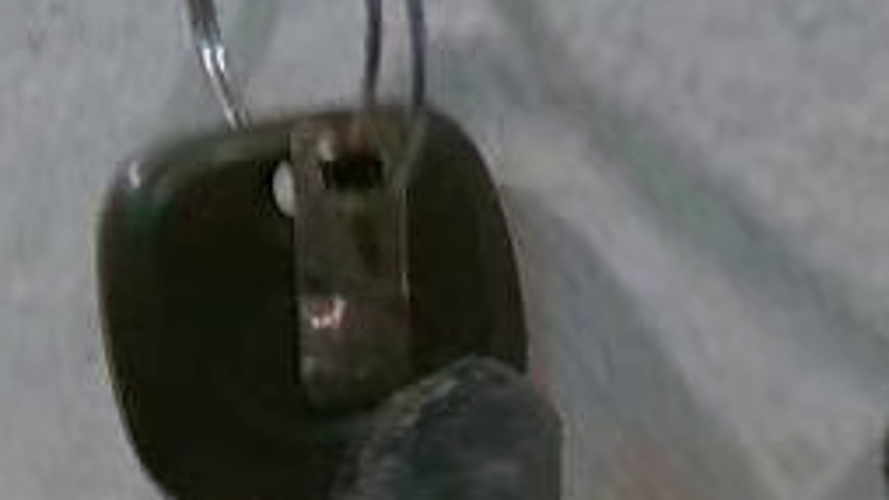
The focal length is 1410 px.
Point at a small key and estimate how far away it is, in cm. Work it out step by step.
Position in the image: (274, 298)
Opposite edges: (111, 351), (514, 281)
Size in pixels = √((514 − 111)² + (351 − 281)²) = 409 px
Actual size ≈ 3.4 cm
Distance = focal length × actual size / size in pixels = 1410 × 3.4 / 409 = 11.7 cm
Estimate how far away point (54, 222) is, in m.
0.136
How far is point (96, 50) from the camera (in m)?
0.125
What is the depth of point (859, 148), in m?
0.098
